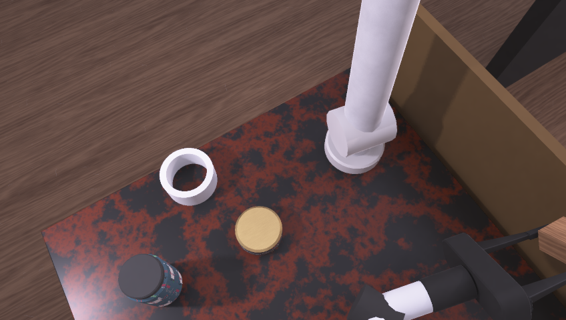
Q: At what distance from the camera does the spot at x=36, y=217 appear?
A: 147.6 cm.
Q: How far does the camera sit from the spot at x=406, y=34?
A: 50.9 cm.
Q: Checking: how far is the jar at x=149, y=280 from my camera right now?
A: 59.9 cm.
